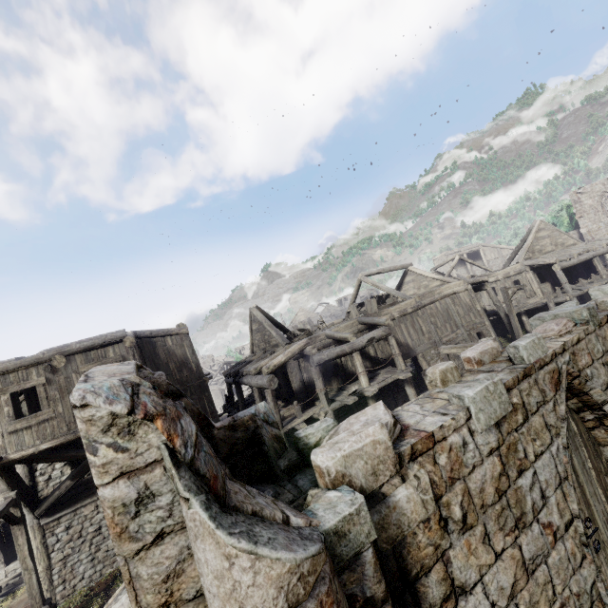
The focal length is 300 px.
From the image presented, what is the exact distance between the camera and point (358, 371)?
1462 cm

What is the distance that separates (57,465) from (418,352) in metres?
18.3

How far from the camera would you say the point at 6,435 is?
995cm

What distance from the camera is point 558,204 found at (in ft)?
144

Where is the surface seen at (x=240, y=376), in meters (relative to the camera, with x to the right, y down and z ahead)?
(-3.67, 4.22, 17.64)

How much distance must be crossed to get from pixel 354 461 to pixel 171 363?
13830 mm

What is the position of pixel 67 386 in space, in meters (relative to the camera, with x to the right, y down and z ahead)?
(-8.44, 2.94, 10.87)

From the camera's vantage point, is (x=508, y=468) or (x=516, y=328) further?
(x=516, y=328)

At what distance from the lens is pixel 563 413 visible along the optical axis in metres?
3.80

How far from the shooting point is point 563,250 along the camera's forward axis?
2570 cm

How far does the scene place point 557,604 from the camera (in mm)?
3121

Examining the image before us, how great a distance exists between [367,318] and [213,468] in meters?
15.8

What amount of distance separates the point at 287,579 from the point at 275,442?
151 cm

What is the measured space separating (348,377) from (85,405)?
52.6ft

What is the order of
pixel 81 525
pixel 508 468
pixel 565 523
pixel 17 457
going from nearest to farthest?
1. pixel 508 468
2. pixel 565 523
3. pixel 17 457
4. pixel 81 525

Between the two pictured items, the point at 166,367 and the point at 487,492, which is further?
the point at 166,367

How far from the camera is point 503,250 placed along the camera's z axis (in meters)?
47.6

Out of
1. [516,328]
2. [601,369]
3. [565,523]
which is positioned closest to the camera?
[565,523]

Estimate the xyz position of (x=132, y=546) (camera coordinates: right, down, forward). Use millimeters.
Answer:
(-795, 1126, 1410)

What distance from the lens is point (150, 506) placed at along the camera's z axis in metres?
1.47

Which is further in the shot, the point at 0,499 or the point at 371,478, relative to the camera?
the point at 0,499

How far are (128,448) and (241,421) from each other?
4.64 ft

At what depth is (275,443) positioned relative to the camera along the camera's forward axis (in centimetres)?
291
